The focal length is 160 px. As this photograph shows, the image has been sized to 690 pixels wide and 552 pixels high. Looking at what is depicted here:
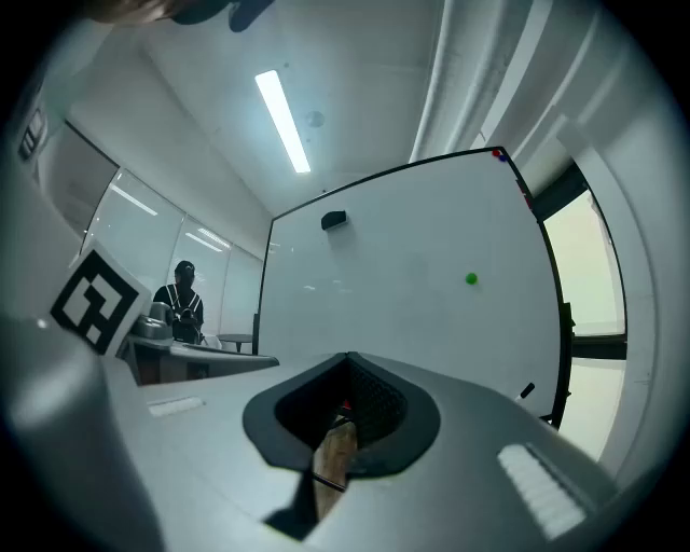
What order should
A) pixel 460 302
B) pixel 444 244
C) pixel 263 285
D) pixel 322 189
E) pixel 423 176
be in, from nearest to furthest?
pixel 460 302 → pixel 444 244 → pixel 423 176 → pixel 263 285 → pixel 322 189

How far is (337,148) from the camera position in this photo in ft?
6.601

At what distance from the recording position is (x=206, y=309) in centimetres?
228.8

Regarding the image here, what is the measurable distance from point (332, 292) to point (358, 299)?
0.365ft

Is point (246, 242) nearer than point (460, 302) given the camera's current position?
No

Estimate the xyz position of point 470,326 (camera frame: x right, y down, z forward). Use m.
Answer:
(0.326, 0.141, 0.361)

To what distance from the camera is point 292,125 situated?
1.220m

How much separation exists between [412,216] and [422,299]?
277 mm

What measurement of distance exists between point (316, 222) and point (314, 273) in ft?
0.809

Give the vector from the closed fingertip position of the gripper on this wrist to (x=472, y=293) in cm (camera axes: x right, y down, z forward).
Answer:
(34.4, 0.3, 26.9)

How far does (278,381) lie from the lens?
0.065 metres

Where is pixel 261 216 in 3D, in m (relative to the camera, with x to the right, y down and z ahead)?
(-2.010, -1.327, 3.421)

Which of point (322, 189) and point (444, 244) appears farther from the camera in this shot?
point (322, 189)

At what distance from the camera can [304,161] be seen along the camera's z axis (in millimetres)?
1672

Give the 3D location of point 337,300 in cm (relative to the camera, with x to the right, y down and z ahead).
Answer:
(-3.6, 9.9, 58.5)

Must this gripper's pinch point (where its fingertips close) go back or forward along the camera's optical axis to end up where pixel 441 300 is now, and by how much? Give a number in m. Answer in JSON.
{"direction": "forward", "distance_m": 0.310}

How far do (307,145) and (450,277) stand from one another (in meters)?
2.582

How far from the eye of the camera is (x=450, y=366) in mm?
362

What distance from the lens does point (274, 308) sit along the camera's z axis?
2.473 feet

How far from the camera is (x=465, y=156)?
1.469 feet

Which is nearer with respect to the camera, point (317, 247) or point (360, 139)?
point (317, 247)

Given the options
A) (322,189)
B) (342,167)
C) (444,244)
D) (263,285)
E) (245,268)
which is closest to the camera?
(444,244)

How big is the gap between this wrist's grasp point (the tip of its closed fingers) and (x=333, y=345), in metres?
0.491

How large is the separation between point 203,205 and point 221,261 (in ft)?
3.507

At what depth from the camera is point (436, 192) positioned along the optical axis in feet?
1.589

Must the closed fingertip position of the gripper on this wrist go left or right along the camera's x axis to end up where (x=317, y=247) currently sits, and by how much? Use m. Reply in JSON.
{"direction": "left", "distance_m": 0.125}

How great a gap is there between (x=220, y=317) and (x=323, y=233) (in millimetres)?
3132
